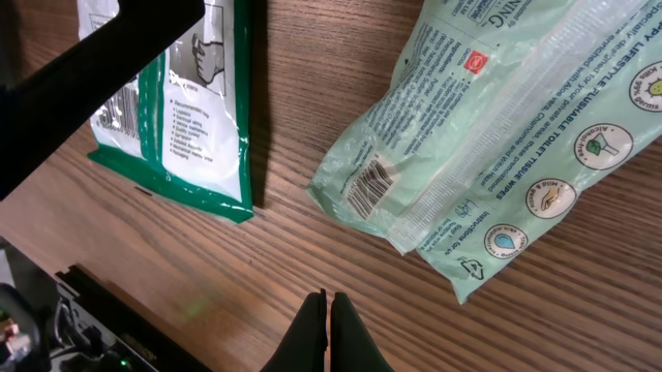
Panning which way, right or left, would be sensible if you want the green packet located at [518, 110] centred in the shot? Right
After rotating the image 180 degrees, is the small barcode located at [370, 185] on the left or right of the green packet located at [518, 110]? Right
